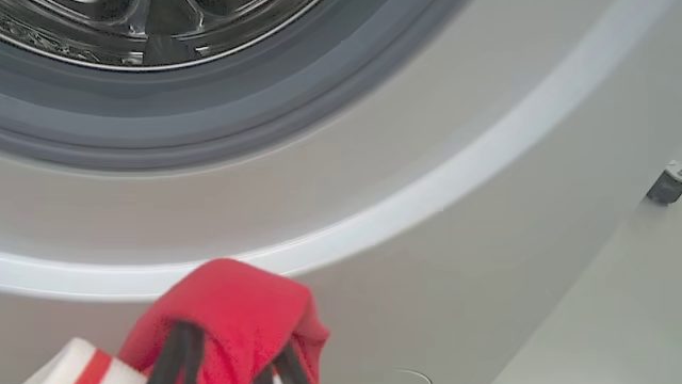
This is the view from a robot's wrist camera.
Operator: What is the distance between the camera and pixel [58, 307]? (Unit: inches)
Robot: 10.0
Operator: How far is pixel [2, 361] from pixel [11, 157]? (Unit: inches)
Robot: 5.5
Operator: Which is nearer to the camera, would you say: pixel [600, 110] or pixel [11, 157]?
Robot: pixel [11, 157]
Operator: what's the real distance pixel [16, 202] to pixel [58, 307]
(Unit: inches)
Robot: 2.5
